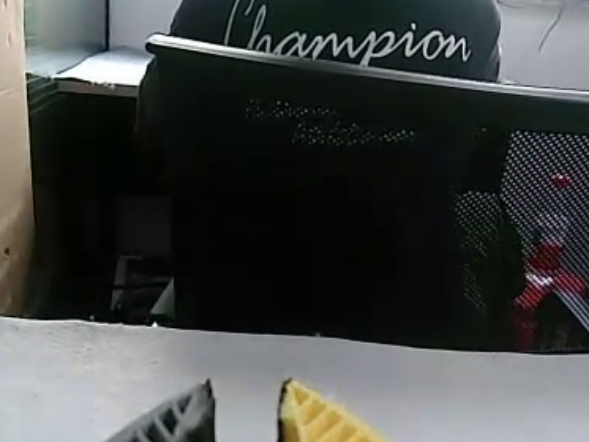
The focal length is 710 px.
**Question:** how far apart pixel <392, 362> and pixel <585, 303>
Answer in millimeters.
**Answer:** It's about 230mm.

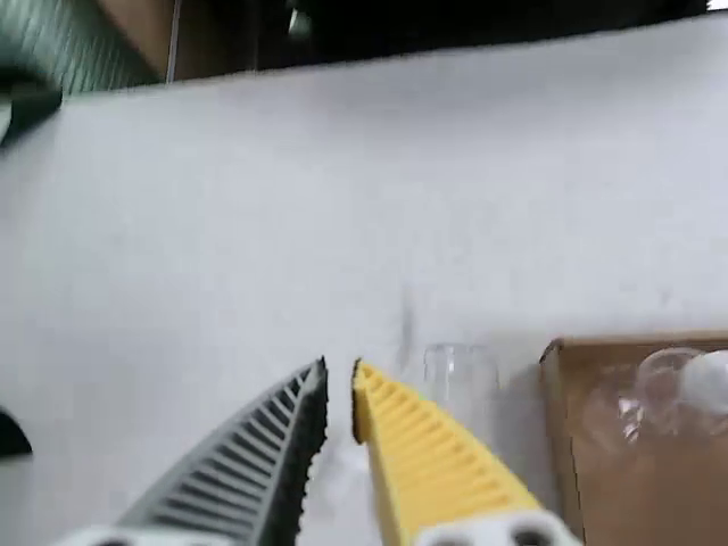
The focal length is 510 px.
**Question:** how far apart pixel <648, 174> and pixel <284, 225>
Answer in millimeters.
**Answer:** It's about 266mm.

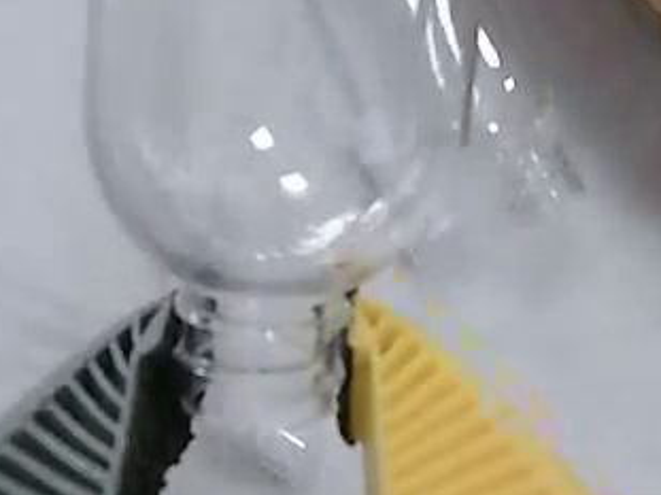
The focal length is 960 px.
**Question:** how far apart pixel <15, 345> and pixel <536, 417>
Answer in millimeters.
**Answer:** It's about 194mm.

